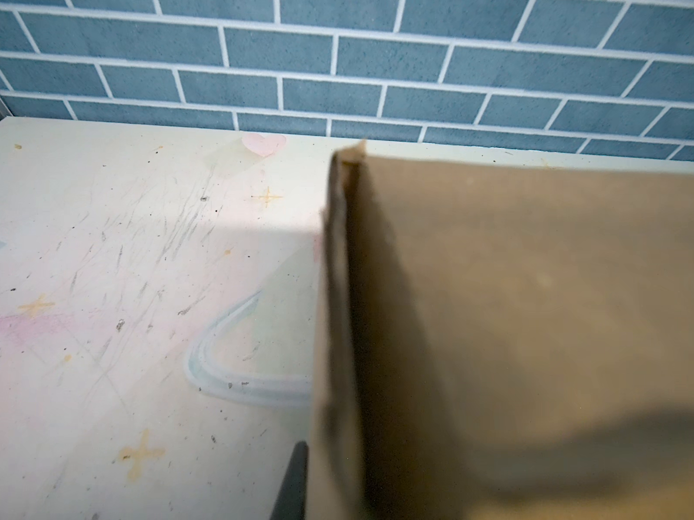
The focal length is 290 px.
The distance from the surface at (x=120, y=21) to the scuffed table at (x=91, y=293) is 29.5 cm.
The scuffed table at (x=91, y=293) has a depth from the camera of 20.1 cm.
In this image, the depth of the surface at (x=615, y=28) is roughly 35.4 cm.
The distance from the camera to the surface at (x=163, y=454) comes out to 14.5 cm.
As the crow flies, the surface at (x=615, y=28) to the surface at (x=277, y=101) is 36.6 cm.
The estimated distance from the surface at (x=519, y=109) to the surface at (x=163, y=454) is 49.3 cm.
Measured from the camera, the surface at (x=39, y=146) is 30.4 cm away.
